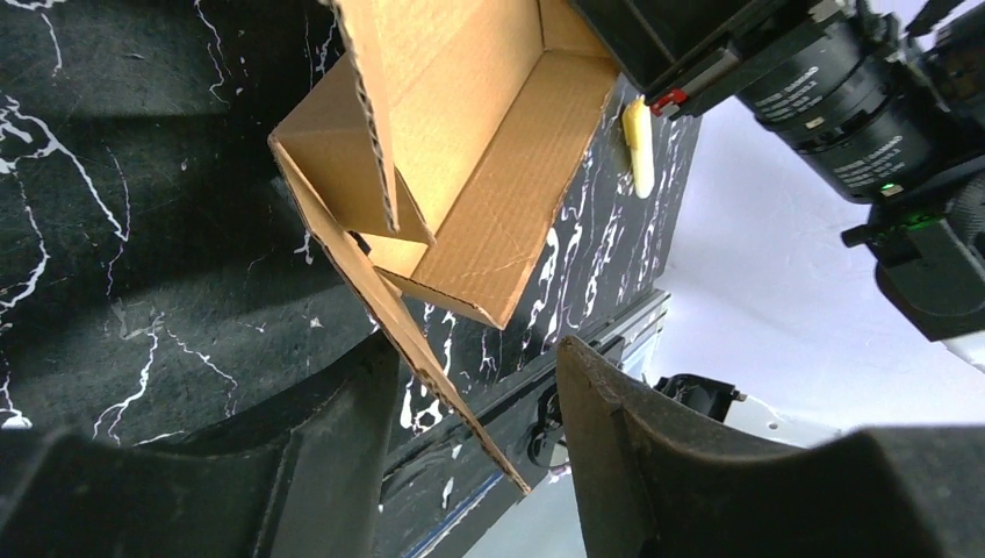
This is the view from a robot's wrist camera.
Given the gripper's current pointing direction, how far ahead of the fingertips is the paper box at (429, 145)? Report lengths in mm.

I'd say 105 mm.

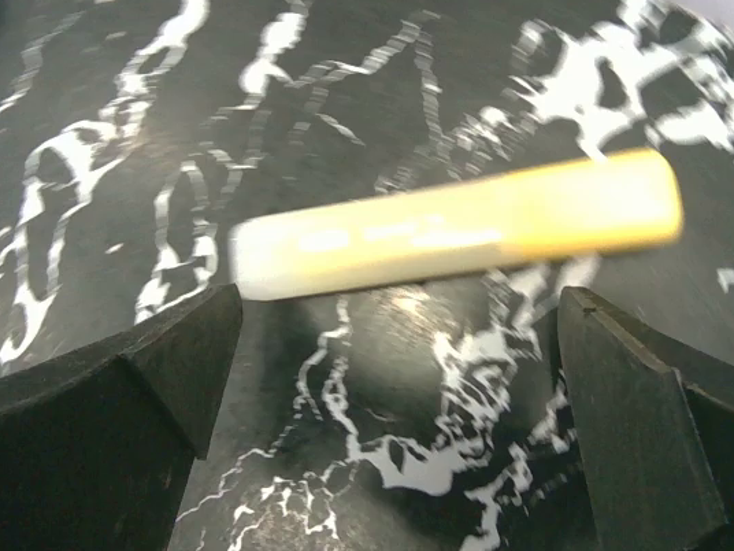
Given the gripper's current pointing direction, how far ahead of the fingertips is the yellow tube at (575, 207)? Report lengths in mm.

I'd say 19 mm.

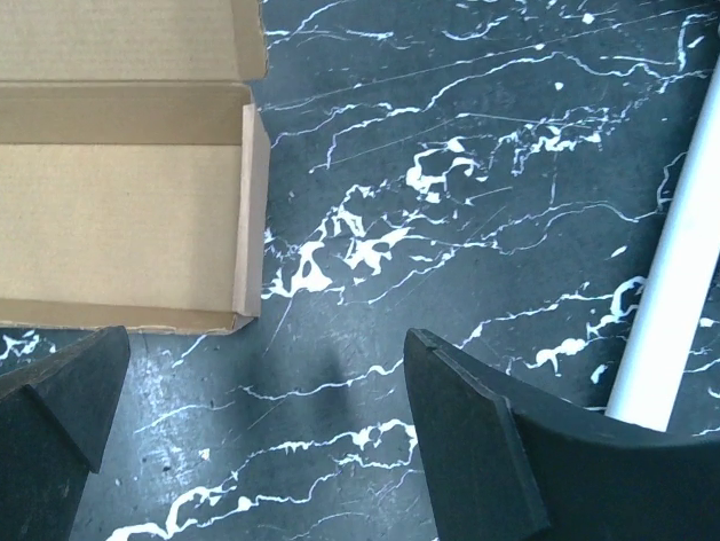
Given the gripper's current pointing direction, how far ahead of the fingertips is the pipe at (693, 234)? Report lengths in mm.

I'd say 95 mm.

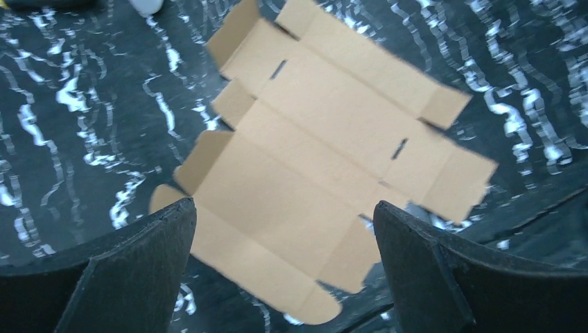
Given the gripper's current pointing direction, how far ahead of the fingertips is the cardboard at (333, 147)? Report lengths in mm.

I'd say 167 mm.

